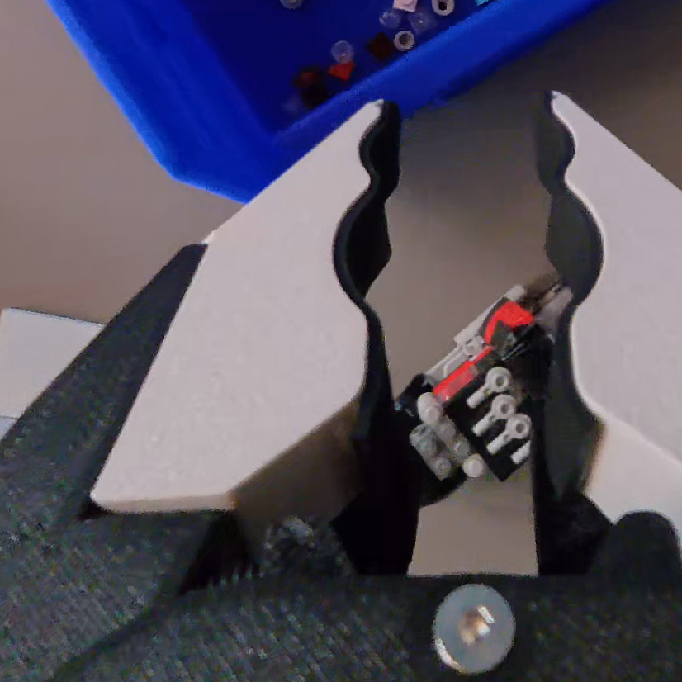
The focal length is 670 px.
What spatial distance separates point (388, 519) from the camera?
26.7 centimetres

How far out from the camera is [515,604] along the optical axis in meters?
0.057

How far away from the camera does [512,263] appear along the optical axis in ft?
0.827

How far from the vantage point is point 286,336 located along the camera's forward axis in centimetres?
8.4

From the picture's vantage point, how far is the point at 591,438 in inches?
2.80

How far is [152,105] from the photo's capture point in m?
0.147

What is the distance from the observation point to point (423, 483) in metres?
0.243

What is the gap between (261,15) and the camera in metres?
0.228

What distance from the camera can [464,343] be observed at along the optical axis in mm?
248
